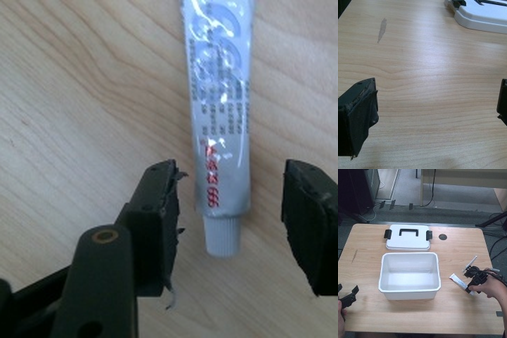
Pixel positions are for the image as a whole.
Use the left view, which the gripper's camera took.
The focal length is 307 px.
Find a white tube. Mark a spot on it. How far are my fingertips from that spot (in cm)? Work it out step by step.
Where the fingertips would meet: at (230, 192), depth ≈ 11.2 cm
White tube: at (220, 141), depth ≈ 10.5 cm
Forward = object depth − fingertip depth = 10.5 − 11.2 = -0.7 cm
Right of the fingertips ≈ -0.4 cm
Down from the fingertips ≈ -1.8 cm
Total distance = √(forward² + right² + down²) = √((-0.7)² + (-0.4)² + (-1.8)²) = 2.0 cm
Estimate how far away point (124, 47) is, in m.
0.115
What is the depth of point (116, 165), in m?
0.127
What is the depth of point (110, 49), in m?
0.115
